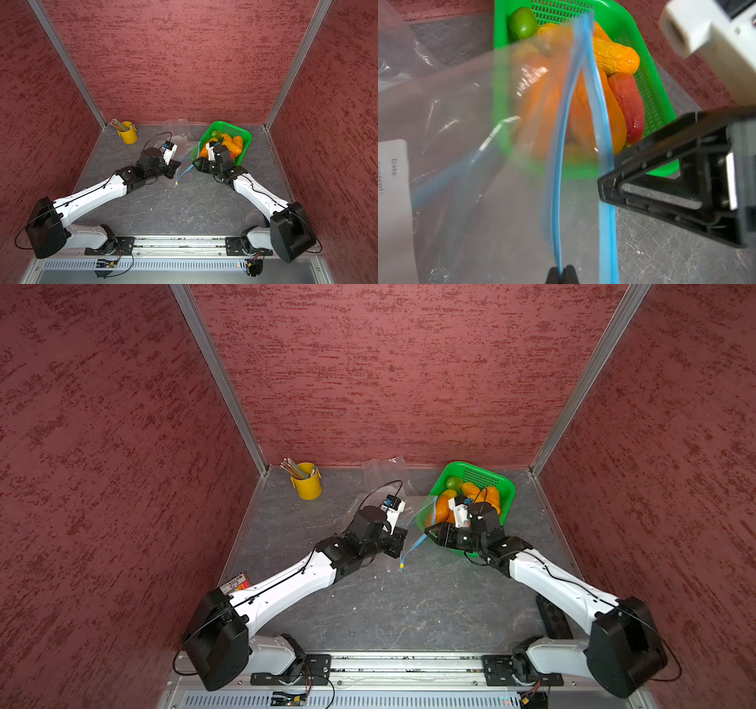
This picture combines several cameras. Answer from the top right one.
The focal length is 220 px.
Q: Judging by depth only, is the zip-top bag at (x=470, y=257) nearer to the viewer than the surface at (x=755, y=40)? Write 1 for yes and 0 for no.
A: 0
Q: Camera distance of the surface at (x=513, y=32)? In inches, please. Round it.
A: 14 inches.
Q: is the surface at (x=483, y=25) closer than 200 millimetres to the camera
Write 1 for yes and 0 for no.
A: 0
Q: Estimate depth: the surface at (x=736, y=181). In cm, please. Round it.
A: 11 centimetres.
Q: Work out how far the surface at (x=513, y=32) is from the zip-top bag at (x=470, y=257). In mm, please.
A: 312 millimetres.
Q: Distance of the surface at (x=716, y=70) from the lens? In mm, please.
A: 152 millimetres.
